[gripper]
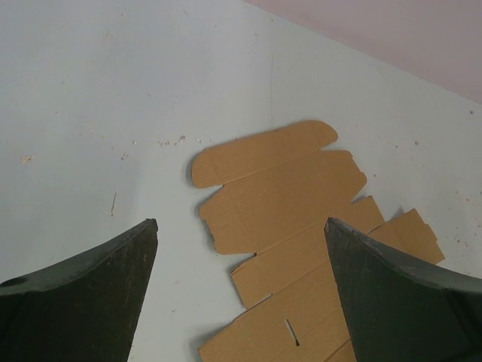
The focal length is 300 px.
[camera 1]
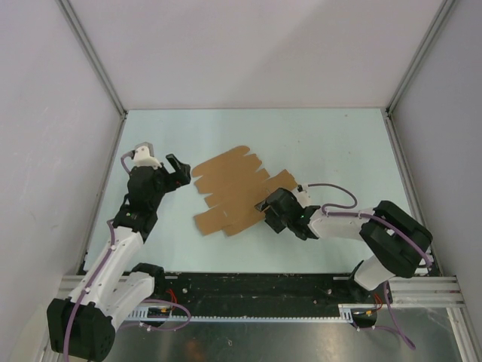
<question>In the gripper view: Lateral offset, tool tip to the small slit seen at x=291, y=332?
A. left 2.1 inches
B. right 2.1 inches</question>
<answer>B. right 2.1 inches</answer>
